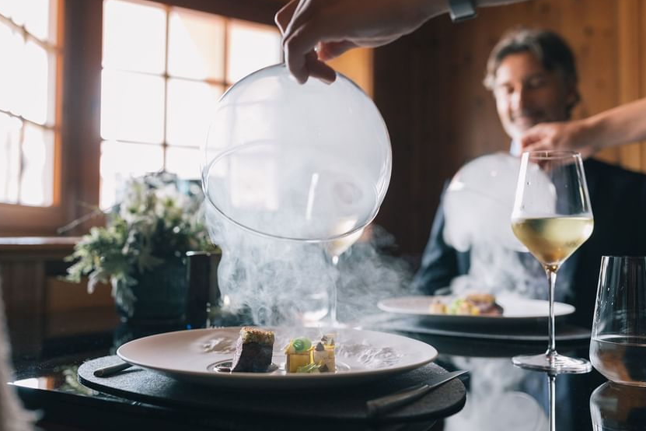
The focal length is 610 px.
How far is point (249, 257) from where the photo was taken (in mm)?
1083

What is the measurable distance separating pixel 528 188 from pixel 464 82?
356 cm

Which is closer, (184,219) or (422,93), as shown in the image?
(184,219)

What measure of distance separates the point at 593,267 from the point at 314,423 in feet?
6.70

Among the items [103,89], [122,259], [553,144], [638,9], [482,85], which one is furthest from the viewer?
[482,85]

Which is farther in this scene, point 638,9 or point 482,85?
point 482,85

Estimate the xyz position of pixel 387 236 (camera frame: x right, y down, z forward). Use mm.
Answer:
(404, 133, 3842)

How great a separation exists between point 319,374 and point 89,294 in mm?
1463

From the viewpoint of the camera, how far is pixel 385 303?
1345mm

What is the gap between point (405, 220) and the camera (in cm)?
424

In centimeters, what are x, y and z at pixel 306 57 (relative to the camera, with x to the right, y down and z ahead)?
(-2, -22, 85)

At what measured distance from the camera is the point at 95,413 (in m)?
0.63

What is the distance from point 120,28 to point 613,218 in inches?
92.8

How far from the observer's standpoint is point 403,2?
2.73 feet

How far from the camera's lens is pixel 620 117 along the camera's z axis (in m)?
1.47

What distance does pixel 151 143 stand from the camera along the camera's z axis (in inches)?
119

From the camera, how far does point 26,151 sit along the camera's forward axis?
2.50 metres

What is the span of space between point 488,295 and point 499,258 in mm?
698

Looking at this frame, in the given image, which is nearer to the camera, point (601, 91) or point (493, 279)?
point (493, 279)

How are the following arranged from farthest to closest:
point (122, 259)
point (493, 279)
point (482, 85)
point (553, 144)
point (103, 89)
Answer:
1. point (482, 85)
2. point (103, 89)
3. point (493, 279)
4. point (553, 144)
5. point (122, 259)

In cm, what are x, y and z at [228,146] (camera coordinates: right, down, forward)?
(-13, -9, 81)

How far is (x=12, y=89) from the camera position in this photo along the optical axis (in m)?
2.38

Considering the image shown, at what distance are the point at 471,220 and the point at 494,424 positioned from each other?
1.21 m
